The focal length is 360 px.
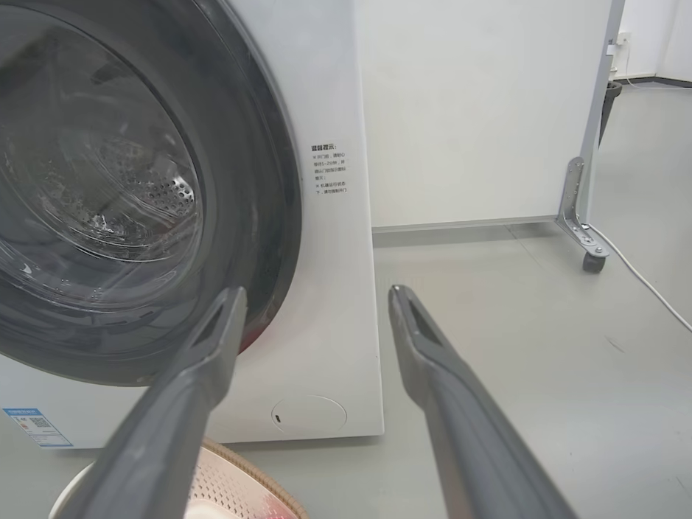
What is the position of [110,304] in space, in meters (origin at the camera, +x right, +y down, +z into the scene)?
(-0.287, 0.054, 0.422)

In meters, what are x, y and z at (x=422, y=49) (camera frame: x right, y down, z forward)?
(0.171, -0.470, 0.854)

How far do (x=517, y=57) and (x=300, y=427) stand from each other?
90.0 centimetres

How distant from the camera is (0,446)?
616 mm

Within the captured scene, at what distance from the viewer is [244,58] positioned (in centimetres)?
28.2

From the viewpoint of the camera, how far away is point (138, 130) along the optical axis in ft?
1.177

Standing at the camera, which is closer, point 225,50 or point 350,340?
point 225,50

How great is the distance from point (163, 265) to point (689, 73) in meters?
3.440

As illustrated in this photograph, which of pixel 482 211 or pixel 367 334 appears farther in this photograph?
pixel 482 211

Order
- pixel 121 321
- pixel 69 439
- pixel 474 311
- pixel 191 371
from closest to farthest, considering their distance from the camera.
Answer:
pixel 191 371
pixel 121 321
pixel 69 439
pixel 474 311

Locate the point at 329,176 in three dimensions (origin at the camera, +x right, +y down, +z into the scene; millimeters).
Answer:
(-16, -80, 357)

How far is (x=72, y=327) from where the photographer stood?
422 millimetres

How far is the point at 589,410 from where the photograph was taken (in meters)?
0.592

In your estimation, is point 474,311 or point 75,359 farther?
point 474,311

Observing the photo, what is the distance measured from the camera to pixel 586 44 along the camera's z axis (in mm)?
839

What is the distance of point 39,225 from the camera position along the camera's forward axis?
41.2 centimetres

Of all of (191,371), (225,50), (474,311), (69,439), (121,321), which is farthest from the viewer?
(474,311)

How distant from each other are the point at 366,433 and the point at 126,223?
451mm

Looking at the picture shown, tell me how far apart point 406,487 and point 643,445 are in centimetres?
36.6

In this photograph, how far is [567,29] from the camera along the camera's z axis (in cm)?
82.5

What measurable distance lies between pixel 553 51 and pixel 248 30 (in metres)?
0.820

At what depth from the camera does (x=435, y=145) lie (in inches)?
37.56

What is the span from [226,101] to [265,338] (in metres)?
0.270
